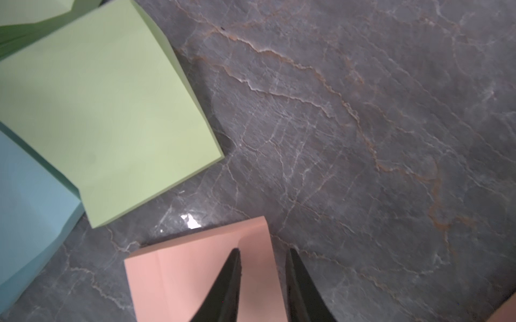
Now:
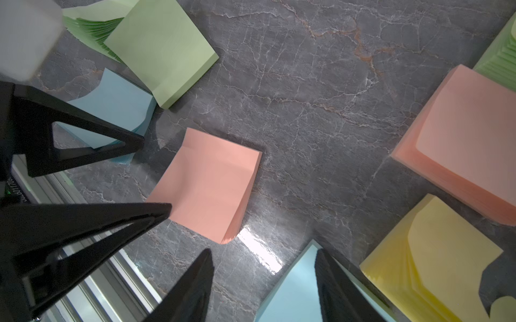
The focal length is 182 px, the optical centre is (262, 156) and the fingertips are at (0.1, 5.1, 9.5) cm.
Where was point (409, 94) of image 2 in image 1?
[482, 291]
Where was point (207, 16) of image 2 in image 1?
[212, 71]
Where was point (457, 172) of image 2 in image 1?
out of view
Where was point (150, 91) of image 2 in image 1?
[74, 186]
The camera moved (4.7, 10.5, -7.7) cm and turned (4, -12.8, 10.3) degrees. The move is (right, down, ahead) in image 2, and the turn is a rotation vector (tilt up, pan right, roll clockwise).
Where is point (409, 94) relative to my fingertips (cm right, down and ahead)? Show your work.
In image 1: (482, 291)
Lens distortion: small
Corrected for the turn = (482, 291) rotated by (-4, 12.8, -10.3) degrees = (686, 311)
Disparity in x = 686 - 409 = 277 px
Pixels from centre = 686 - 262 = 424 px
Depth = (focal length * move right - pixels from centre * move ahead) / disparity = (182 * 4.7 - 424 * (-7.7)) / 277 = (855.4 - (-3264.8)) / 277 = 4120.2 / 277 = 14.9 cm
Right of the camera: about 12.1 cm
Down from the camera: about -4.7 cm
Offset = (right, down, depth) - fingertips = (12.1, -4.7, 14.9) - (0.1, 5.1, 9.5) = (12.0, -9.8, 5.4) cm
Between the fingers? no
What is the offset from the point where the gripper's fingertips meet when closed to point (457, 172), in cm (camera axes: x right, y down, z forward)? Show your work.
In image 1: out of view, so can't triangulate
Estimated depth: about 11.7 cm
Right of the camera = (x - centre x) * depth / focal length = (457 - 262) * 11.7 / 182 = 12.5 cm
Down from the camera = (y - centre y) * depth / focal length = (172 - 156) * 11.7 / 182 = 1.0 cm
Offset = (right, down, depth) - fingertips = (12.5, 1.0, 11.7) - (0.1, 5.1, 9.5) = (12.4, -4.1, 2.2) cm
Between the fingers? no
